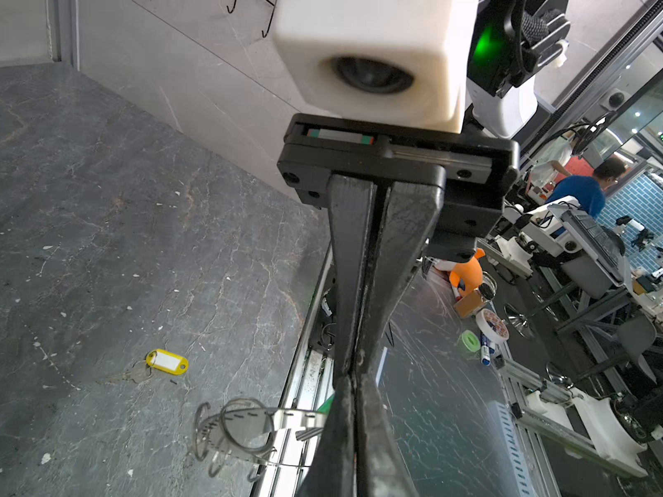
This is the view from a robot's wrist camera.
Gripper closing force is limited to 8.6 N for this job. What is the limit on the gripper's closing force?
The closing force is limited to 8.6 N.
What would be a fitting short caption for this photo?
Robot gripper over a grey marbled work surface
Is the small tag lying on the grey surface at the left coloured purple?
No, it's yellow.
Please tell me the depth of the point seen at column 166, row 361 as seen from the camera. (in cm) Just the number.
38.3
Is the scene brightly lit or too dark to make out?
Brightly lit
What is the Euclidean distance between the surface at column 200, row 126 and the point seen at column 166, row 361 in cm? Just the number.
58.6
